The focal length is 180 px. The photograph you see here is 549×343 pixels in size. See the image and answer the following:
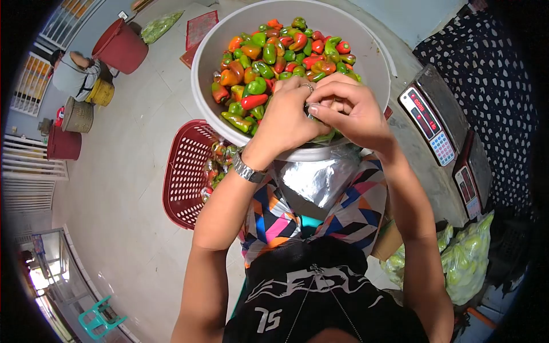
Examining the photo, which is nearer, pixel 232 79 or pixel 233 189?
pixel 233 189

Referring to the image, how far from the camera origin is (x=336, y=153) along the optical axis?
519mm

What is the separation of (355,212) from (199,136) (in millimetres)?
706

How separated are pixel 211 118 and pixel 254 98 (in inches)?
4.81

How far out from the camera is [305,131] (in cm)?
25.3

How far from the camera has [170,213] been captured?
0.628 meters

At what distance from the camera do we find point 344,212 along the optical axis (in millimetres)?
487

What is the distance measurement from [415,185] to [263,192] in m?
0.382

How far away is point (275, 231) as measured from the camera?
46.5 centimetres

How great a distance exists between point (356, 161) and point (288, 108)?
36.9 centimetres

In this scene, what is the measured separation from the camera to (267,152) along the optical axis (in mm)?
252

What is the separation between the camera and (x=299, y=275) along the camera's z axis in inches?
11.72

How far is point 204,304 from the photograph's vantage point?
0.184 metres

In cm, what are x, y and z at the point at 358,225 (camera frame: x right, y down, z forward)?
(23.9, 15.6, 43.7)

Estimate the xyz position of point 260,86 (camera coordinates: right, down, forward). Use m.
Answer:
(-0.034, -0.214, 0.413)

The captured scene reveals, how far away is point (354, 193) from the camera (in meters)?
0.489

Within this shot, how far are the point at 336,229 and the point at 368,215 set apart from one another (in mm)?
103

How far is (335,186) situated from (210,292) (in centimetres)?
46.2

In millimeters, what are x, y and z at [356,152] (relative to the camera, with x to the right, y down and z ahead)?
(262, -57, 516)
